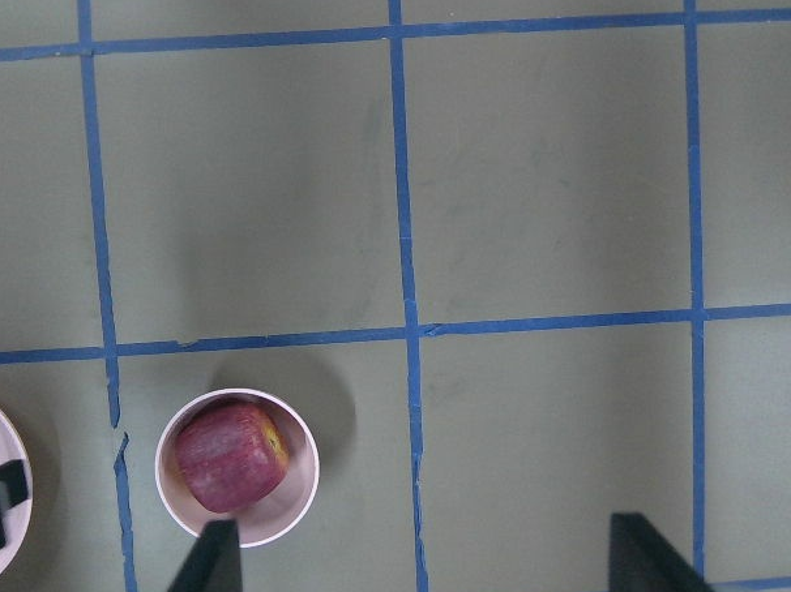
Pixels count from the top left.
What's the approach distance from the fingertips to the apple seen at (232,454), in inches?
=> 10.5 inches
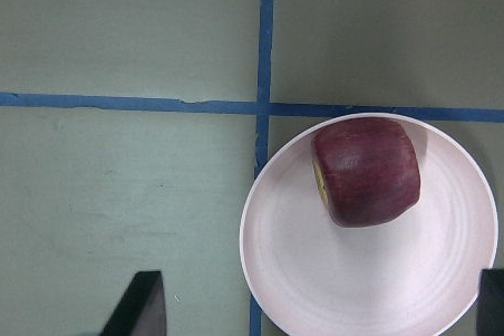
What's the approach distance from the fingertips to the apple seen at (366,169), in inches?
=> 6.9 inches
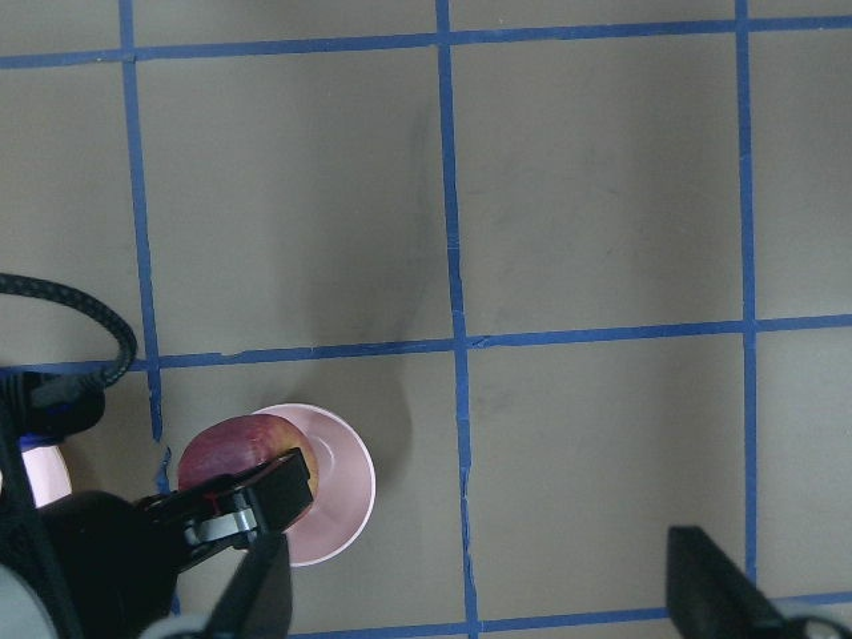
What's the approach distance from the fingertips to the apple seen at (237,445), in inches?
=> 7.9 inches
